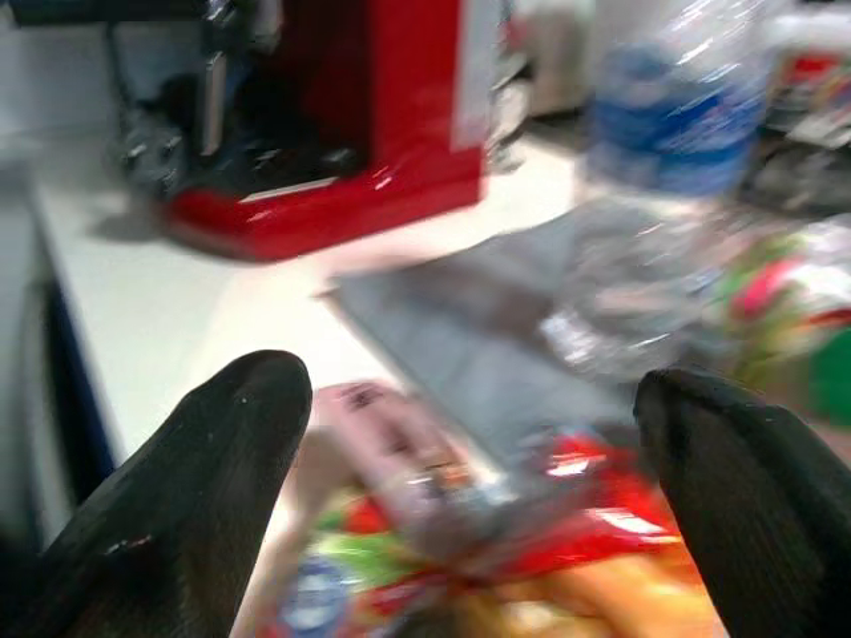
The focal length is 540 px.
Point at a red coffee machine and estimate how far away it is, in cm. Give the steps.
Location: (323, 176)
Edge pixels: (122, 129), (486, 129)
Span in the image = 486 − 122 = 364 px
Real span ≈ 24.7 cm
Distance from the camera = focal length × real span / span in the image = 540 × 24.7 / 364 = 36.6 cm
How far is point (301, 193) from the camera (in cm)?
36.9
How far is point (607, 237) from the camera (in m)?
0.225
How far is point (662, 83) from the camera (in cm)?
18.4
